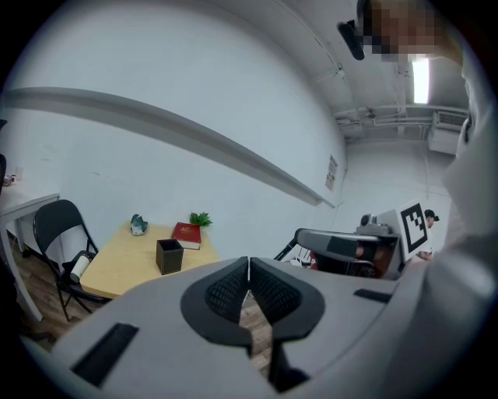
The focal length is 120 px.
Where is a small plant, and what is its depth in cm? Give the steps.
Position in the image: (200, 220)
Edge pixels: (189, 219), (210, 219)
Apparent span = 210 − 189 = 21 px
True span ≈ 17.0 cm
Depth = focal length × true span / apparent span = 120 × 17.0 / 21 = 97.1 cm
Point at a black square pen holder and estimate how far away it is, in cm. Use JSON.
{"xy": [168, 255], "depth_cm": 38.7}
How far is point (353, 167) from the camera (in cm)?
213.7
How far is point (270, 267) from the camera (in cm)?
8.7
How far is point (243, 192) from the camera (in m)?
1.103
